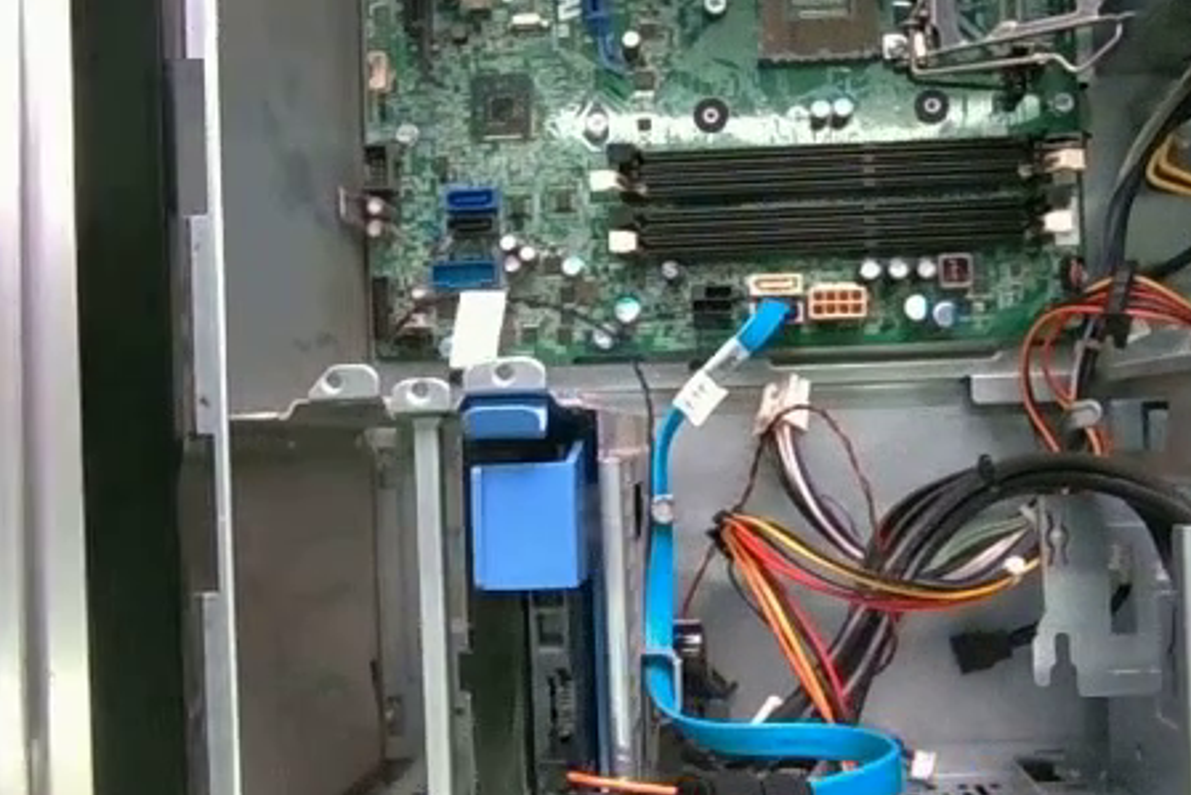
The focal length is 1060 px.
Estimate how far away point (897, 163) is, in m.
0.353
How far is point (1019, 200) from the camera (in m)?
0.348
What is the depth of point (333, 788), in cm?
31.1
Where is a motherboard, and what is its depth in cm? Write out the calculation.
Position in the image: (727, 33)
Edge pixels: (365, 62), (1078, 62)
Size in the image = 1078 - 365 = 713 px
Real size ≈ 24.1 cm
Depth = focal length · real size / size in the image = 1060 · 24.1 / 713 = 35.8 cm
